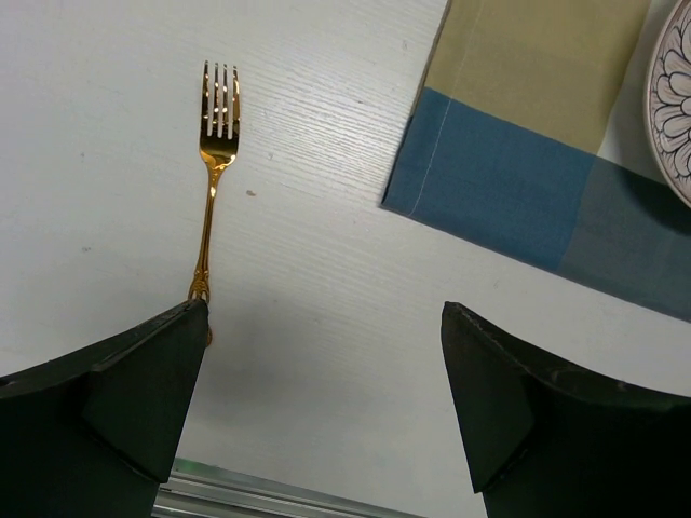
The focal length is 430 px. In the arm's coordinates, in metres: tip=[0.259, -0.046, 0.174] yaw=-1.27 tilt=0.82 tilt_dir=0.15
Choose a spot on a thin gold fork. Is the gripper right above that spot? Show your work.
Thin gold fork: pixel (211, 185)
Spot straight below the gripper: (296, 267)
Gap right in the image ≈ -0.059 m
Gap up in the image ≈ 0.059 m
Image right, in the arm's axes = (cos(yaw), sin(yaw)) = (cos(-1.27), sin(-1.27)) = (0.296, -0.955)
Image up, in the arm's axes = (-sin(yaw), cos(yaw)) = (0.955, 0.296)
Move = gap right × image right + gap up × image up = -0.059 × (0.296, -0.955) + 0.059 × (0.955, 0.296) = (0.039, 0.074) m
Target = tip + move = (0.259, -0.046) + (0.039, 0.074) = (0.298, 0.028) m
Distance to move = √(0.039² + 0.074²) = 0.084 m
Lined up (within 0.02 m)? 0.084 ≥ 0.02, so no
